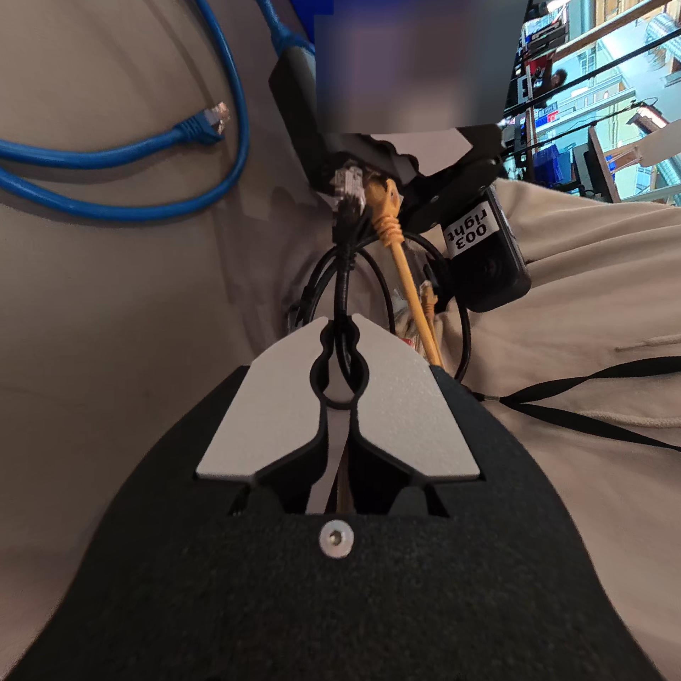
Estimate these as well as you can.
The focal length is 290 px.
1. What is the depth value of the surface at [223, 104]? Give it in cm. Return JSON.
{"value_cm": 17.1}
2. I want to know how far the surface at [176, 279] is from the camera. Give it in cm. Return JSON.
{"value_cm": 14.8}
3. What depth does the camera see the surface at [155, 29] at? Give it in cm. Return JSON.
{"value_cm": 15.0}
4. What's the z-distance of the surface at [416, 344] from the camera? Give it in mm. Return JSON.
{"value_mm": 358}
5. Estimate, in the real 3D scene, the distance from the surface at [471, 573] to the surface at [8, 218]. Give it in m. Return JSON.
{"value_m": 0.173}
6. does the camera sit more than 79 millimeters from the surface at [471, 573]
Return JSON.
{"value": false}
